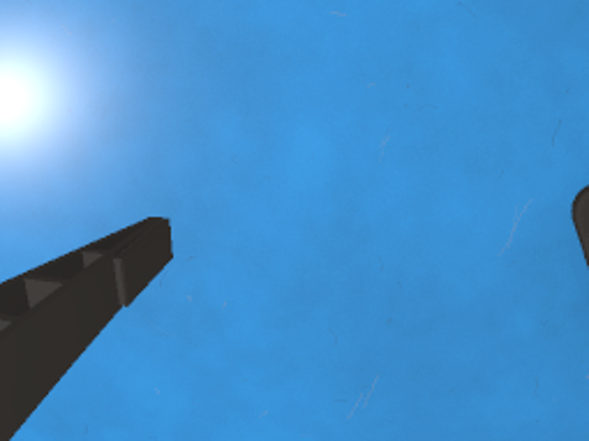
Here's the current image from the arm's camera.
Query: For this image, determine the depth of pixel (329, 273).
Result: 8.6 inches
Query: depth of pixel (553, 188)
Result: 7.9 inches
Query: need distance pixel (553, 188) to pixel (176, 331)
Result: 6.3 inches
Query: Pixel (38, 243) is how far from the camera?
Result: 9.1 inches
